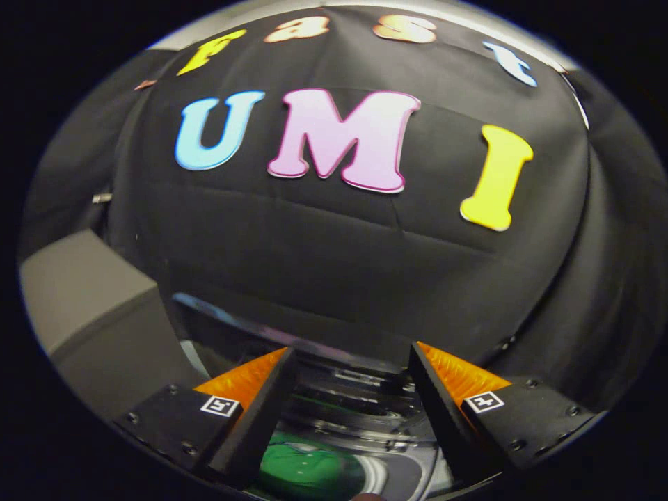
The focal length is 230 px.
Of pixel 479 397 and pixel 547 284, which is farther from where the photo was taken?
pixel 547 284

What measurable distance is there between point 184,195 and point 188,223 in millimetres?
114

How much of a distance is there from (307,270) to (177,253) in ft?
1.773

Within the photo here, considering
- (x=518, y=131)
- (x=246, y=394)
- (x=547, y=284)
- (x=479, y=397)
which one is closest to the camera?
(x=479, y=397)

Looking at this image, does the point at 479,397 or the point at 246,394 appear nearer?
the point at 479,397

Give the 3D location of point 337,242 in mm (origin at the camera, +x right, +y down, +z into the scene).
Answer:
(10, -25, 614)

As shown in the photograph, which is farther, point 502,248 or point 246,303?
point 246,303

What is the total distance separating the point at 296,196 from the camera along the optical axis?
0.593m

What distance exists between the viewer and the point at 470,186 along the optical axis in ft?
1.615

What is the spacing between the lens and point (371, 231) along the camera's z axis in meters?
0.585

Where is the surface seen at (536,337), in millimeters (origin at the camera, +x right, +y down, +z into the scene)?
(691, 337, 490)

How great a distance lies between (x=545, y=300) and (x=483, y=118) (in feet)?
2.289

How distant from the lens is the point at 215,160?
0.590 metres

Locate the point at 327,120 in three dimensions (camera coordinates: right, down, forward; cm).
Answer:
(-2.6, -39.0, 50.7)

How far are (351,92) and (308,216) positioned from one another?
415 millimetres

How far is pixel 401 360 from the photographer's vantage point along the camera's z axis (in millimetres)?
712

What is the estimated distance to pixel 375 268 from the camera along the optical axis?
0.618 m

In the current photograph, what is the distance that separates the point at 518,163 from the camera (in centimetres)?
43.2

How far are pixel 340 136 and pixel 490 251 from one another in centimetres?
54.5

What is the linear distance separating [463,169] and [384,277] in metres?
0.402

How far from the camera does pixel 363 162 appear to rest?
20.87 inches

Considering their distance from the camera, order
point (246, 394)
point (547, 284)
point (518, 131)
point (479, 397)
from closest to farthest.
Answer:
point (479, 397) < point (246, 394) < point (518, 131) < point (547, 284)

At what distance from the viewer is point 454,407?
0.063 m
